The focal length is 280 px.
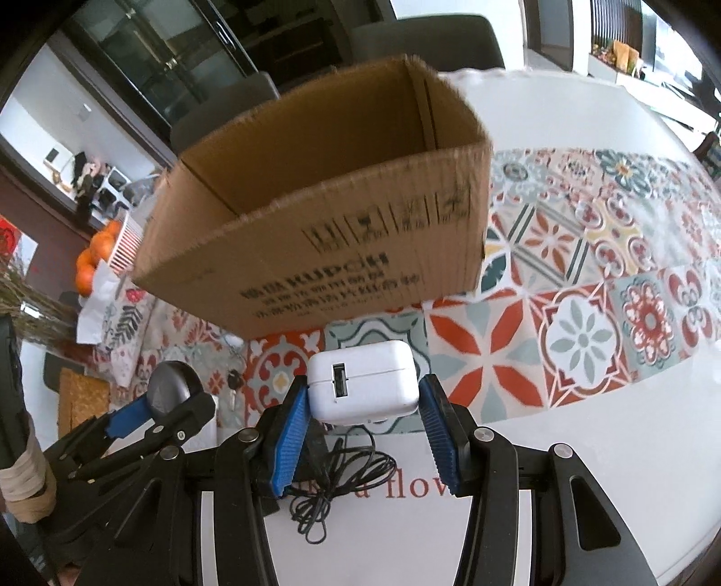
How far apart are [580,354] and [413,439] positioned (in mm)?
155

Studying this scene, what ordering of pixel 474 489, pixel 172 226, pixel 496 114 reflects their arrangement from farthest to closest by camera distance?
pixel 496 114, pixel 172 226, pixel 474 489

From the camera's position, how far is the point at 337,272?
0.168 m

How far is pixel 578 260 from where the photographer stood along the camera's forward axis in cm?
20.2

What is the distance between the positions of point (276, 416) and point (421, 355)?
154 millimetres

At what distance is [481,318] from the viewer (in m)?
0.214

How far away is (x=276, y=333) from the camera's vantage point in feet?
0.889

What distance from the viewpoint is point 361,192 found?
11.1 cm

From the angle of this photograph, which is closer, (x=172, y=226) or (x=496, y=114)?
(x=172, y=226)

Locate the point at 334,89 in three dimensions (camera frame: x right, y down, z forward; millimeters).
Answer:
(-22, -167, 182)

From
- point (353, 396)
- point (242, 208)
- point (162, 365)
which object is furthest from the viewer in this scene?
point (242, 208)

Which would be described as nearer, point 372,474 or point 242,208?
point 372,474

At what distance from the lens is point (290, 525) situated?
18.4 centimetres

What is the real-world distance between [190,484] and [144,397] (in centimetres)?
14.3

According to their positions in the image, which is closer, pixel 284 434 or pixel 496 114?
pixel 284 434

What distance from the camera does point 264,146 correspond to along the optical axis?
8.75 inches

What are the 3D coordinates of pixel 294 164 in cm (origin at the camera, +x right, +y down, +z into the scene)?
(-6.5, -12.7, 24.8)

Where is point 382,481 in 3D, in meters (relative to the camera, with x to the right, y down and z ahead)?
(0.016, 0.145, 0.178)

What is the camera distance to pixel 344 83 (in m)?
0.178

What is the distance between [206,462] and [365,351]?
0.237 ft

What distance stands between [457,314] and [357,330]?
0.288 ft

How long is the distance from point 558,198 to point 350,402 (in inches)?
11.62

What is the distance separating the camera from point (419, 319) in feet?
0.756
